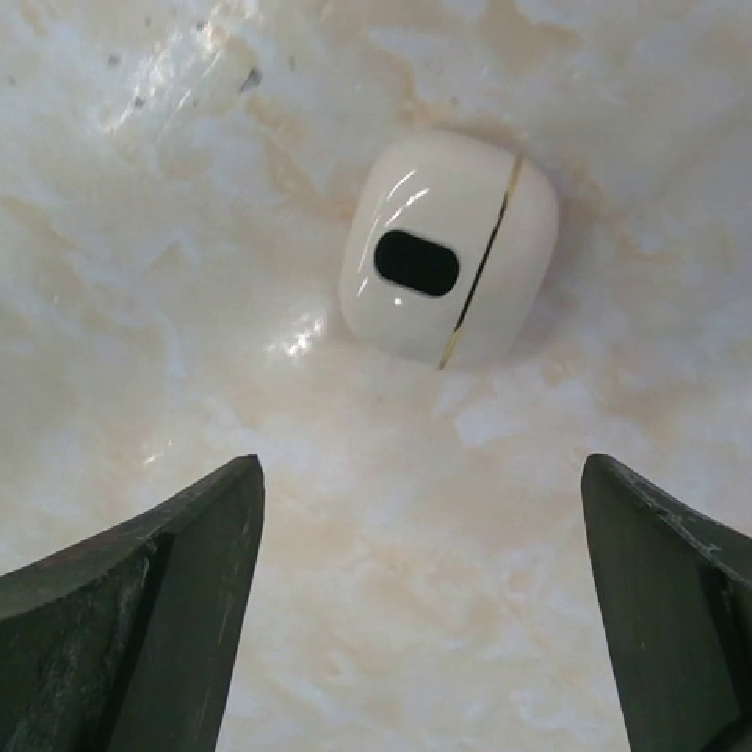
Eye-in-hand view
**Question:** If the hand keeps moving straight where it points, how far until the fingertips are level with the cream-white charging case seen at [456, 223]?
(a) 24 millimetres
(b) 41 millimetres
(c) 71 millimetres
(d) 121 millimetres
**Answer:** b

